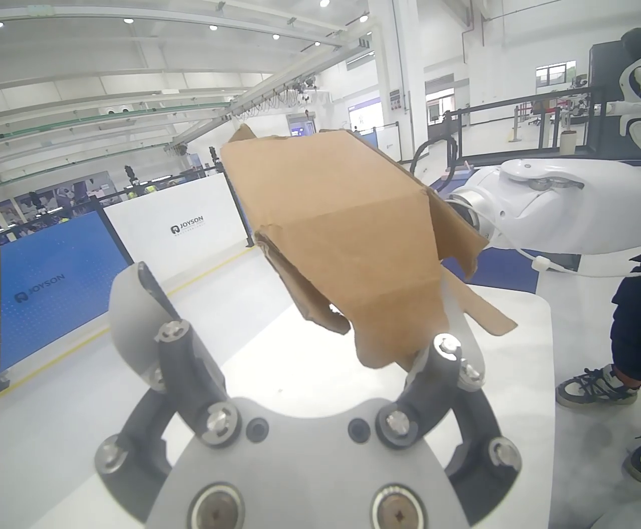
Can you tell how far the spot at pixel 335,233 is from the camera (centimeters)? 8.6cm.
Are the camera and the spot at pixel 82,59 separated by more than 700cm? No.
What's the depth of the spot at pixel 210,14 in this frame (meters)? 3.665m.
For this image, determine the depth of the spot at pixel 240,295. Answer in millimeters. 2419mm.
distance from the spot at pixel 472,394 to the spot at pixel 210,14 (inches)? 228.1in.
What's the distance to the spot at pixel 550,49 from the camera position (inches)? 169.2in.
